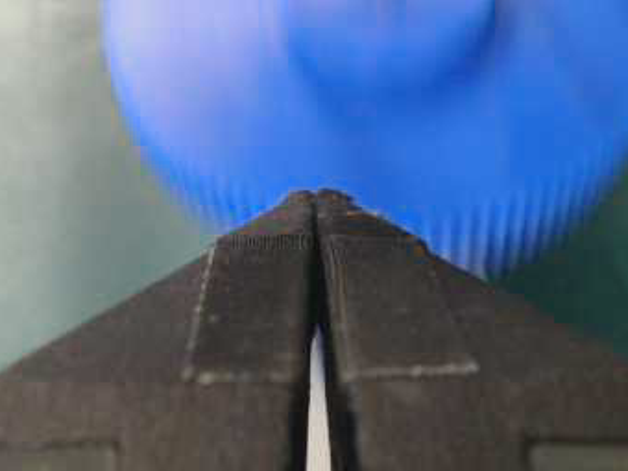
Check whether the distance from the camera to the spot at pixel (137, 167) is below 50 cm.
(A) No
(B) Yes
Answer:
B
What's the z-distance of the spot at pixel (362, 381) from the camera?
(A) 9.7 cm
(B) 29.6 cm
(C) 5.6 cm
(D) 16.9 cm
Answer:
A
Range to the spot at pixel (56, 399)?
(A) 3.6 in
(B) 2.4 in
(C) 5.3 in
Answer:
A
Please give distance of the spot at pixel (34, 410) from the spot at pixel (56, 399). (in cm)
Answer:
0.2 cm
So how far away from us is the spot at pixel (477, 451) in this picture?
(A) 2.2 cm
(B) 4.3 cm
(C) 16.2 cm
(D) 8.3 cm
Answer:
D
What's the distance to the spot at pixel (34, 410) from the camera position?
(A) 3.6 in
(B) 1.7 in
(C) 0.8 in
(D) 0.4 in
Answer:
A
